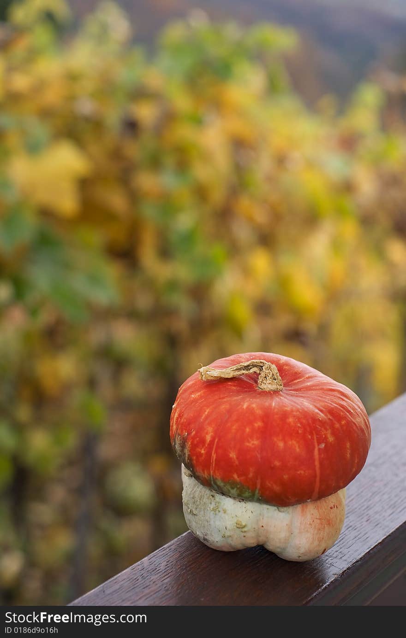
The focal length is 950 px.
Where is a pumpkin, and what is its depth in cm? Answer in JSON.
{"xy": [268, 453], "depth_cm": 68.0}
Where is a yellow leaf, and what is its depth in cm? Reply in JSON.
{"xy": [52, 177], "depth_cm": 136.2}
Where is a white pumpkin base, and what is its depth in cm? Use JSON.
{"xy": [262, 523], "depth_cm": 70.4}
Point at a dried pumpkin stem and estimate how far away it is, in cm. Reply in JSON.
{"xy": [247, 369], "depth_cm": 72.4}
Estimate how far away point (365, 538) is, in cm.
75.2
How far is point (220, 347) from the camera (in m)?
2.02
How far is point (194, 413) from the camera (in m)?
0.71
